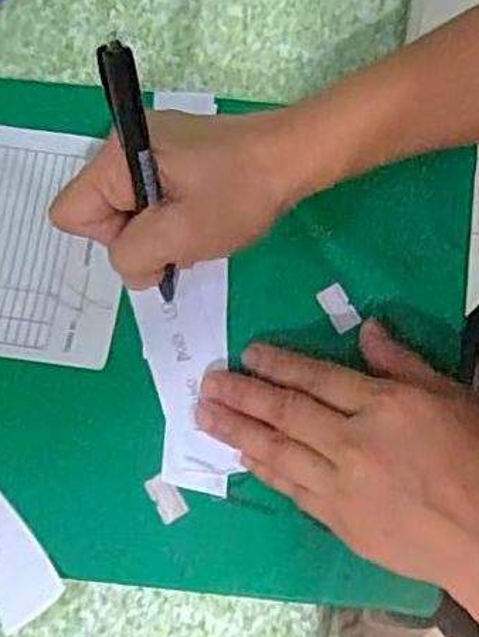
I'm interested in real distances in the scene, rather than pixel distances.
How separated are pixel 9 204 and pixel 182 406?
129mm

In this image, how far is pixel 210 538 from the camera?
0.358 meters

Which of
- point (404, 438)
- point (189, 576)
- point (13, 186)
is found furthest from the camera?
point (13, 186)

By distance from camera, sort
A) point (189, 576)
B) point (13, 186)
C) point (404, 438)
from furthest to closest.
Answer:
1. point (13, 186)
2. point (189, 576)
3. point (404, 438)

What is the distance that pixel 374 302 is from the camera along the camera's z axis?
0.364 metres

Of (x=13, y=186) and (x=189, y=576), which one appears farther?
(x=13, y=186)

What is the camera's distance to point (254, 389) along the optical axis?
0.351m

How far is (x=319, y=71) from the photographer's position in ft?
1.266

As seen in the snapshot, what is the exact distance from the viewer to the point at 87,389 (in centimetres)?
37.7

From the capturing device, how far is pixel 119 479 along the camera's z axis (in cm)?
37.0

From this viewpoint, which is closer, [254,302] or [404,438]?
[404,438]

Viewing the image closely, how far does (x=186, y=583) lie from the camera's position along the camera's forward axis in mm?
358

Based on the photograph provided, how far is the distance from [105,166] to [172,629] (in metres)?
0.201

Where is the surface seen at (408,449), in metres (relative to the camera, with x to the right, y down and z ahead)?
(0.065, 0.050, 0.301)

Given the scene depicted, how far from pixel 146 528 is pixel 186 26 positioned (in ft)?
0.794

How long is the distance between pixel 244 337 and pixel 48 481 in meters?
0.108

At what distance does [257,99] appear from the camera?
0.388m

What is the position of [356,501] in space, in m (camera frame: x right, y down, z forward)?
(0.045, 0.070, 0.307)

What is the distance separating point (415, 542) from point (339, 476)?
3.8 cm

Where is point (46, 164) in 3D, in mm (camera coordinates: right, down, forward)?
(-92, -74, 393)

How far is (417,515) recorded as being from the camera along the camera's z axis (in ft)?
0.971

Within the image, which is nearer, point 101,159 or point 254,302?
point 101,159

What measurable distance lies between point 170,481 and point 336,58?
0.216m
